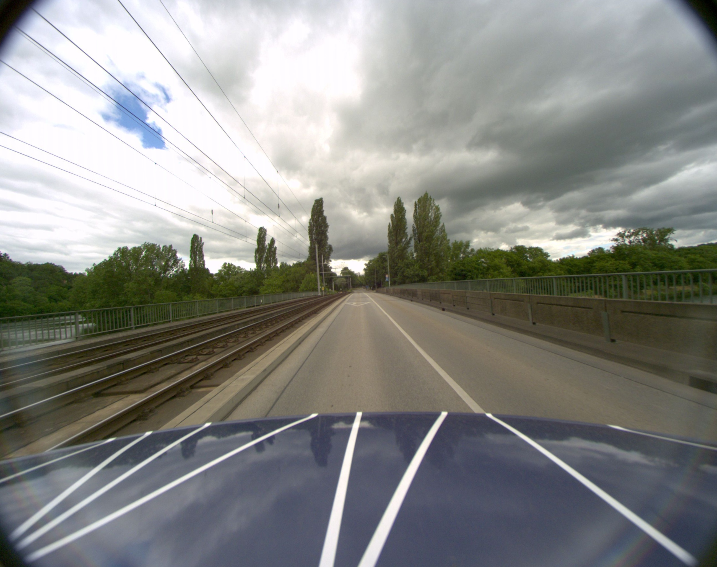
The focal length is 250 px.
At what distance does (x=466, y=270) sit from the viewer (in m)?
76.5

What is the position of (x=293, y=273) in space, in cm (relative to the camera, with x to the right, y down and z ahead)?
(-1843, -356, 7001)

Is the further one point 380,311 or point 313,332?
point 380,311

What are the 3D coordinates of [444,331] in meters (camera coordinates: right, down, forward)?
(2.82, 1.51, 8.44)

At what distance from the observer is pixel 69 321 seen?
8.27m

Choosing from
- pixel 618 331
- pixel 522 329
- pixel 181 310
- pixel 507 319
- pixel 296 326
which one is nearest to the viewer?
pixel 618 331

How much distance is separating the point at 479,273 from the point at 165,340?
3121 inches

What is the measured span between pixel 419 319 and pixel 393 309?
5.01m

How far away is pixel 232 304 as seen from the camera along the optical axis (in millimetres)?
18755

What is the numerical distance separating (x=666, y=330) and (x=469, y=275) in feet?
252

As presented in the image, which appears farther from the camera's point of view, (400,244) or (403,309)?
(400,244)

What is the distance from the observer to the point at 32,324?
24.1ft

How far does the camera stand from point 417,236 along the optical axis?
76.8m

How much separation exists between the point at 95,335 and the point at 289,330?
6782 millimetres

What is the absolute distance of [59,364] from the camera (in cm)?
625

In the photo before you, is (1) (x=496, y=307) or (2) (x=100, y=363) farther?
(1) (x=496, y=307)

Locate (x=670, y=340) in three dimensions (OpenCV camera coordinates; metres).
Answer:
(4.68, 0.82, 3.80)

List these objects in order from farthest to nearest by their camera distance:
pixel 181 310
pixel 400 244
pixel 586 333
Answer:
pixel 400 244
pixel 181 310
pixel 586 333

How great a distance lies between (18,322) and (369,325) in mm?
10378

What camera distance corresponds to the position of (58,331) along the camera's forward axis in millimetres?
7906

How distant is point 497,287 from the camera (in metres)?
13.3

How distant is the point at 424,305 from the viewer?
17105 mm

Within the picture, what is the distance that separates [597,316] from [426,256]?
215ft
